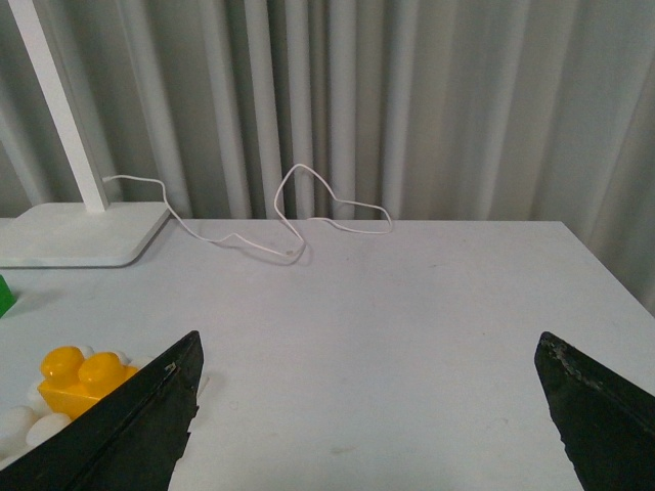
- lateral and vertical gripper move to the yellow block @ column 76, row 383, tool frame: Left: 19 centimetres, down: 15 centimetres
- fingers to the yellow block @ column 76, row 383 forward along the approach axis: 12 centimetres
